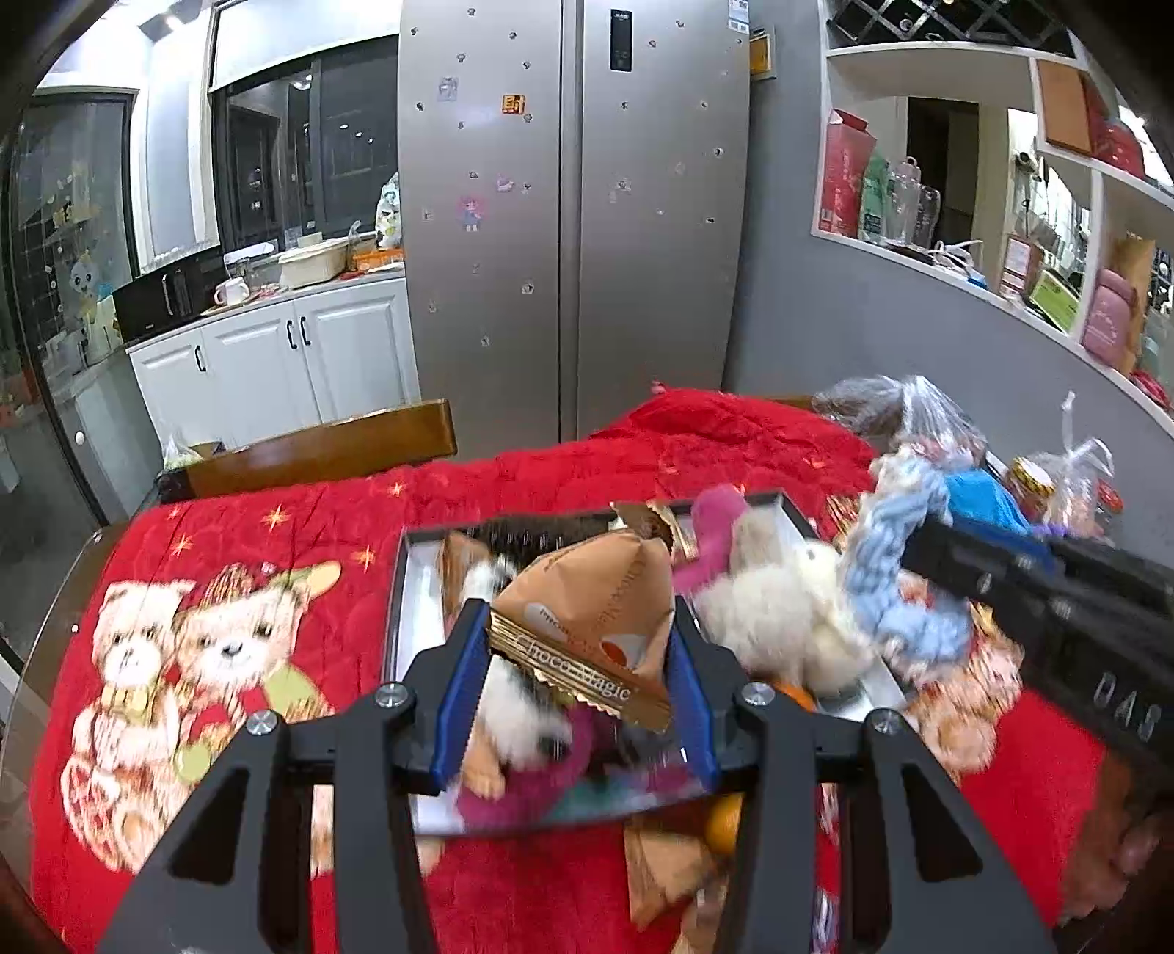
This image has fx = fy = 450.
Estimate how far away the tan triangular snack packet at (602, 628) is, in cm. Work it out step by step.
Physical size ~ 4.4 cm
Edge pixels: (489, 625), (669, 631)
Apparent size = sqrt((669 - 489)**2 + (631 - 625)**2) = 180 px
Depth = focal length * physical size / apparent size = 450 * 4.4 / 180 = 11.0 cm
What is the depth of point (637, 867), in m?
0.156
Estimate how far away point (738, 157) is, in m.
0.897
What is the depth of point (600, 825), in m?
0.189
